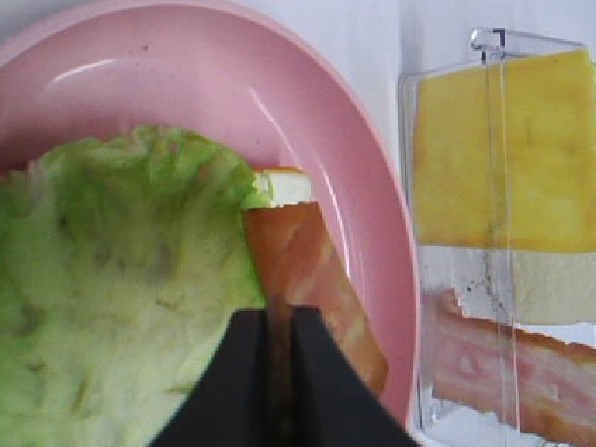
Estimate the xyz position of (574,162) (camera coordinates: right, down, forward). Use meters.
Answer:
(0.108, -0.024, 0.278)

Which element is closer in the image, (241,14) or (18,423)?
(18,423)

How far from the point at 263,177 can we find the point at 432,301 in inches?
5.78

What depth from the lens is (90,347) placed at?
16.6 centimetres

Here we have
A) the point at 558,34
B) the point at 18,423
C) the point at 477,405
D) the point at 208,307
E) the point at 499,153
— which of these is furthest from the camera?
the point at 558,34

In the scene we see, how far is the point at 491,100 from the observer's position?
0.969ft

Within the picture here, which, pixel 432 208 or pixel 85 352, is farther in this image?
pixel 432 208

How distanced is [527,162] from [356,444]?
234 mm

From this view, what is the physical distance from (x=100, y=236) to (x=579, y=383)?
20.7cm

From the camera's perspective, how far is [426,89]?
0.32 m

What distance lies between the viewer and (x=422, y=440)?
1.160 feet

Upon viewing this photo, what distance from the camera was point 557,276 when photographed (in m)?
0.40

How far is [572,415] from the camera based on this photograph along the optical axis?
0.29m

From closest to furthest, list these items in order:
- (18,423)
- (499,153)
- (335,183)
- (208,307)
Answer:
1. (18,423)
2. (208,307)
3. (335,183)
4. (499,153)

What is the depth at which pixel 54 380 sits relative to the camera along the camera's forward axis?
158mm

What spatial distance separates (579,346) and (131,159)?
20.1cm

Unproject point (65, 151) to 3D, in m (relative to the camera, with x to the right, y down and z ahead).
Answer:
(-0.053, -0.016, 0.156)

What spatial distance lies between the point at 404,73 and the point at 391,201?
95 millimetres

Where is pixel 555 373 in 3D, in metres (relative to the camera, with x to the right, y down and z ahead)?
(0.104, 0.060, 0.293)

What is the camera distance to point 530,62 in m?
0.28

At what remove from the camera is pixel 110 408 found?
0.17m

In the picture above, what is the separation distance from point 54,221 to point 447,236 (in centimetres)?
20.5

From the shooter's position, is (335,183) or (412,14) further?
(412,14)
